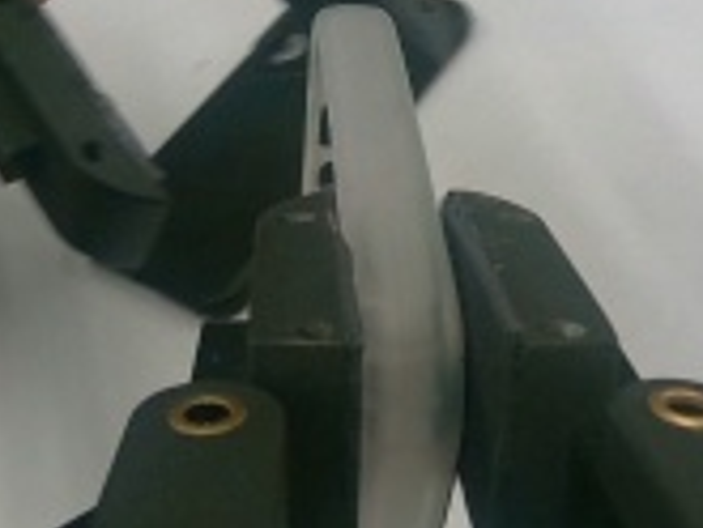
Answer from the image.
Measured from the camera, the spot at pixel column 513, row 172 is 32 cm away.
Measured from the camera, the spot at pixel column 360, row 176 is 10 cm away.
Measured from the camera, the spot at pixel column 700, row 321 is 27 cm away.
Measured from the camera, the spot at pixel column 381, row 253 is 10 cm away.
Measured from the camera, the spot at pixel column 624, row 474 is 7 cm away.
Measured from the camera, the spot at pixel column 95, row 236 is 13 cm away.
